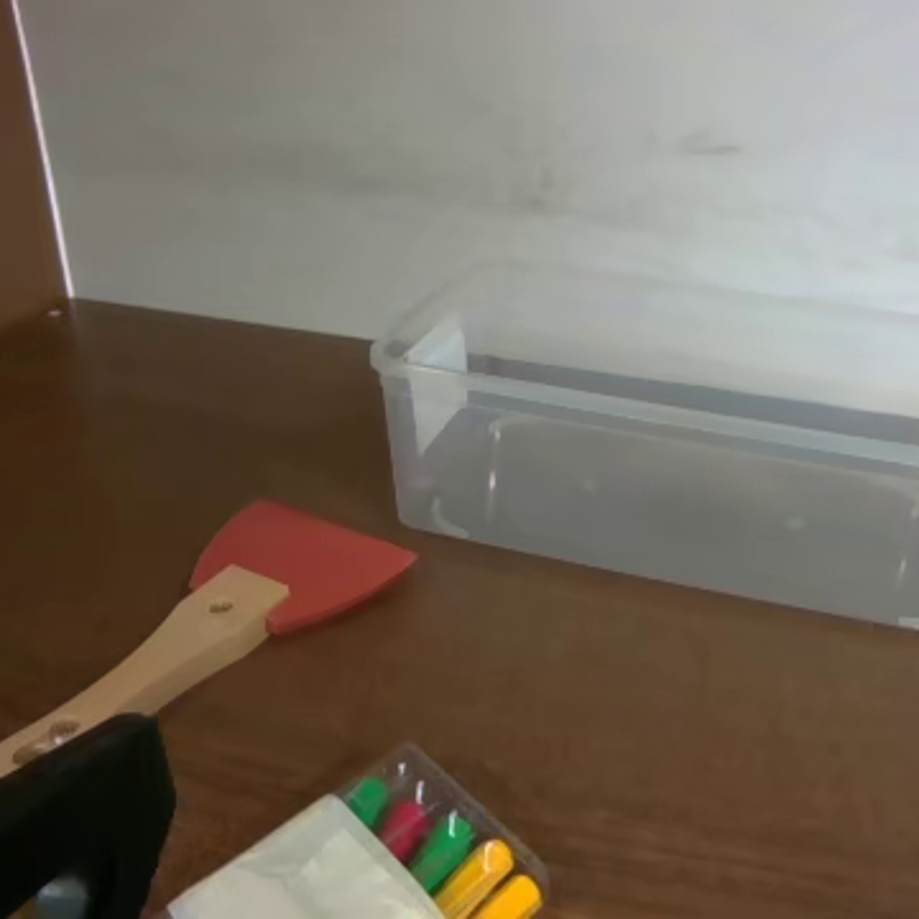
Suppose a hand presses on the camera-view right side of the wooden handle near column 213, row 629 and shoves it sideways; will the wooden handle near column 213, row 629 go away from the gripper or toward the gripper?
away from the gripper
Relative to the scraper near column 292, row 570, is steering to the right a move away from or toward it?
away from
